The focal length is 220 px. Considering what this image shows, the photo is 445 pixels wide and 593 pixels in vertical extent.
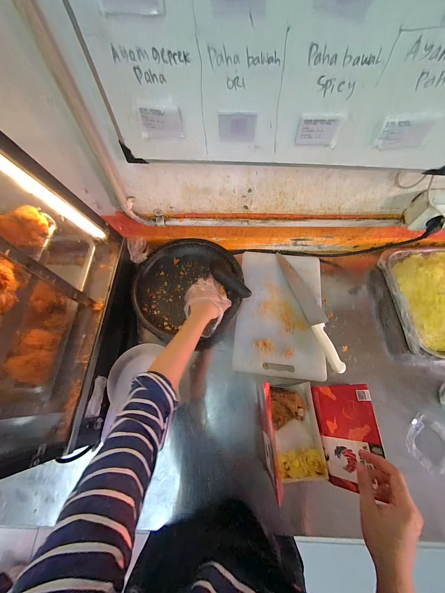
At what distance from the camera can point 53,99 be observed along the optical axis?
0.35 m

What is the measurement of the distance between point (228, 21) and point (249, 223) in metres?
0.34

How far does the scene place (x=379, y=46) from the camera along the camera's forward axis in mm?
276

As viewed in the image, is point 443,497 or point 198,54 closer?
point 198,54

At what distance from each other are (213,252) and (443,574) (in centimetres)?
207.3

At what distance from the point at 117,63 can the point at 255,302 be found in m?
0.52

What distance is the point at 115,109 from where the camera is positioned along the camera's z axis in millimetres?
352

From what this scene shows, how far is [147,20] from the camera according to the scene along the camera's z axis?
26.5 centimetres

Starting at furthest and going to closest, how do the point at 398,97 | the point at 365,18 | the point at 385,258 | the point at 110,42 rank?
the point at 385,258, the point at 398,97, the point at 110,42, the point at 365,18

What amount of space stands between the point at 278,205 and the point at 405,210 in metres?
0.31

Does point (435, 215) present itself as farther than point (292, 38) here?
Yes

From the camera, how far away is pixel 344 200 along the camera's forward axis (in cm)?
51.9

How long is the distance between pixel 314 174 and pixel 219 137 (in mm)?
208

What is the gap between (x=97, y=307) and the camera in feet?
1.60

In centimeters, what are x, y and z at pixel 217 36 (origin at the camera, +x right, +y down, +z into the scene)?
(-0.6, -32.0, 27.6)

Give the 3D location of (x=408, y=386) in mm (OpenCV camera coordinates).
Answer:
(451, 218, 543)

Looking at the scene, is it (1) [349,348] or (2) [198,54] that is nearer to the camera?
(2) [198,54]

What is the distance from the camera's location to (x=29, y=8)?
10.30 inches

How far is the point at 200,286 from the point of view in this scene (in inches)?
21.68

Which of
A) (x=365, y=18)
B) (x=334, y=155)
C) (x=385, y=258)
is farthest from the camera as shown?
(x=385, y=258)

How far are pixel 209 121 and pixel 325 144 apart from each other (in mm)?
198

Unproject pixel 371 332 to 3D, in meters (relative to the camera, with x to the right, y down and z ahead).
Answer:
(0.404, 0.097, 0.606)

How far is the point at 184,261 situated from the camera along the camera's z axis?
0.66 m
